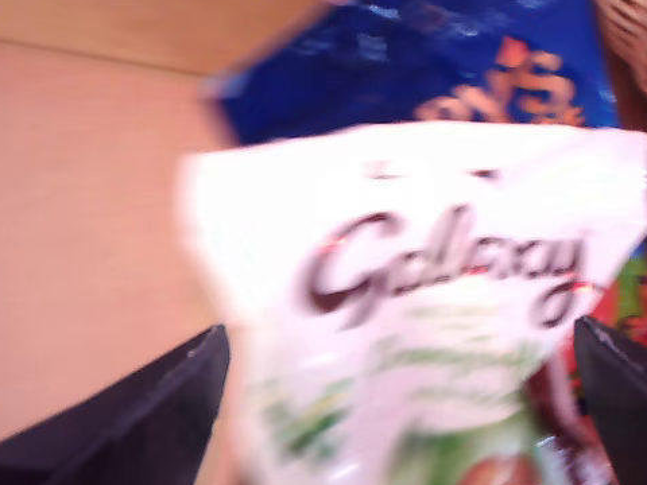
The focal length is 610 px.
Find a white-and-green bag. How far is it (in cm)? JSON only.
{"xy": [410, 319], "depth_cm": 13.4}
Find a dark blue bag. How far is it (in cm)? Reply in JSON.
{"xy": [479, 63], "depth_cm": 15.1}
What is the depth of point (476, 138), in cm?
14.5
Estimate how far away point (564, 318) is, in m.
0.14
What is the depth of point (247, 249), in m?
0.14
